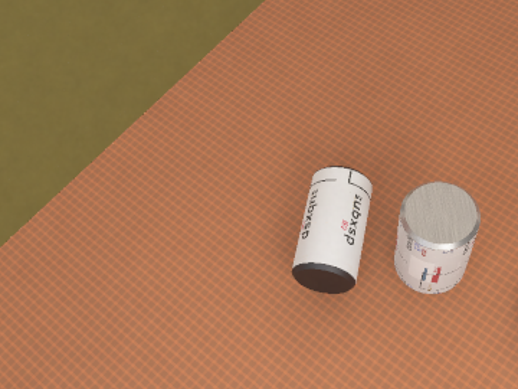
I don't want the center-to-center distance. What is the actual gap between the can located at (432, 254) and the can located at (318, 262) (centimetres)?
3.4 centimetres
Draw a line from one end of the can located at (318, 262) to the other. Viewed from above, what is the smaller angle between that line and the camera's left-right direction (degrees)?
77 degrees
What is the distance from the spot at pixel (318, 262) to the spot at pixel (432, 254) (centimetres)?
11.0 centimetres
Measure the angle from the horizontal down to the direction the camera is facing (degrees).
58 degrees
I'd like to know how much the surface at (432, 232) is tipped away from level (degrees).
0 degrees
